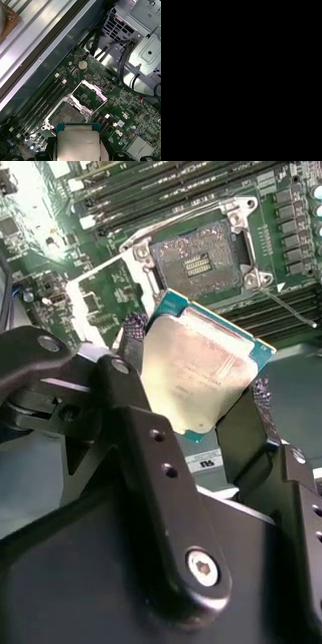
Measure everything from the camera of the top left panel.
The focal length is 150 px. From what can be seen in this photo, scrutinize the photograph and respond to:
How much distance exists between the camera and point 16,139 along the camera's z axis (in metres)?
0.314

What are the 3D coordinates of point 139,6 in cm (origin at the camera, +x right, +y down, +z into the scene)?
(10.2, -12.9, 27.1)

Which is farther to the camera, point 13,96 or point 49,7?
point 49,7

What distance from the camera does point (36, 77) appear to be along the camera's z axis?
0.259 meters

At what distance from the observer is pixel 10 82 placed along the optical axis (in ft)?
0.587

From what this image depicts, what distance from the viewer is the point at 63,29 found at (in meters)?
0.190

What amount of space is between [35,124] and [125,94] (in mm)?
208

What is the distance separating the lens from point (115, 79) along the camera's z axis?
342 mm

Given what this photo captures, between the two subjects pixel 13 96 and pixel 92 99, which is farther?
pixel 92 99

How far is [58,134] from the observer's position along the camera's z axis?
0.488 feet

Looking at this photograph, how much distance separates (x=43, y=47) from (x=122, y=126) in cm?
24.5

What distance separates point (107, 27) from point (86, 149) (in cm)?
26.1

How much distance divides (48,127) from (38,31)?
0.226 metres

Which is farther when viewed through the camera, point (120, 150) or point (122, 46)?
point (122, 46)

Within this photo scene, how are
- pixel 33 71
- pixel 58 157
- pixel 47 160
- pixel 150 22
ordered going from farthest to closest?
pixel 150 22, pixel 33 71, pixel 58 157, pixel 47 160

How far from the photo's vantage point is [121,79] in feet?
1.014

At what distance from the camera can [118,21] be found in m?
0.285

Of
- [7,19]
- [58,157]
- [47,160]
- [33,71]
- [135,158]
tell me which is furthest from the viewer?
[7,19]

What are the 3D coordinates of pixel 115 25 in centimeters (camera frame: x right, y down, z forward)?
(6.8, -10.7, 30.1)

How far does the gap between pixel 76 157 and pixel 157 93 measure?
28.2 centimetres

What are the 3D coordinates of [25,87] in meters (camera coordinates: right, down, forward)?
(-0.088, 0.011, 0.237)

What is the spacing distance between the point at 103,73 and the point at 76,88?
77 mm

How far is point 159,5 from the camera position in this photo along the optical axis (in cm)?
27.4
